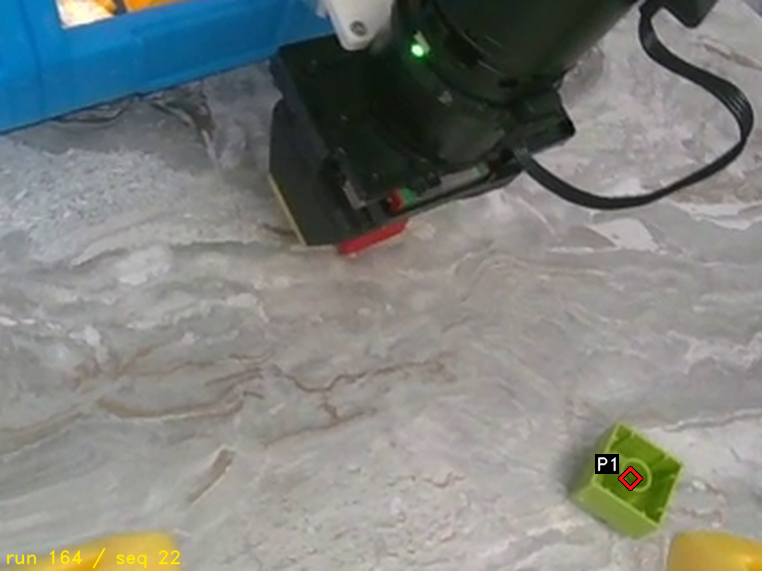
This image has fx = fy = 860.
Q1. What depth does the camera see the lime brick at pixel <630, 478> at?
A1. Around 34.2 centimeters.

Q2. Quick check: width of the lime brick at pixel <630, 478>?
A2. Close to 3.4 centimeters.

